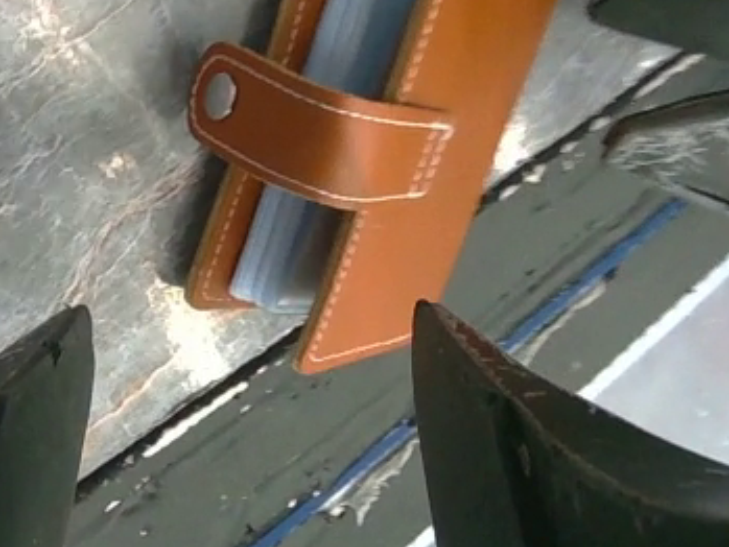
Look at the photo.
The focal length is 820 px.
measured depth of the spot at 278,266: 19.1 centimetres.
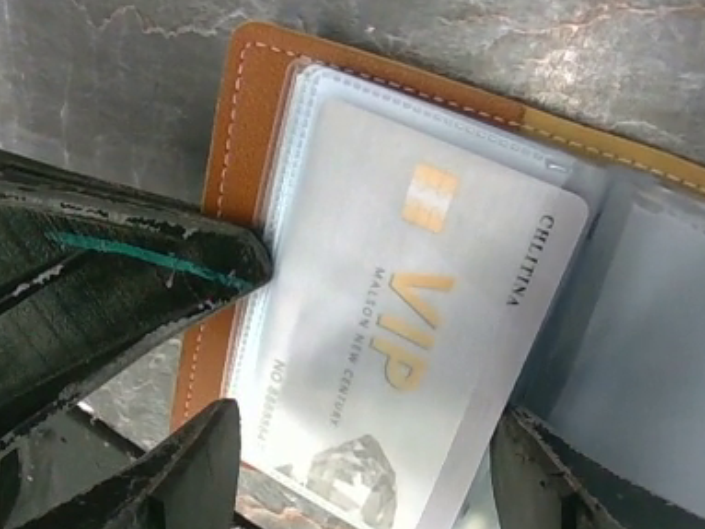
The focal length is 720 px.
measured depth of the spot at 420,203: 13.6 centimetres.
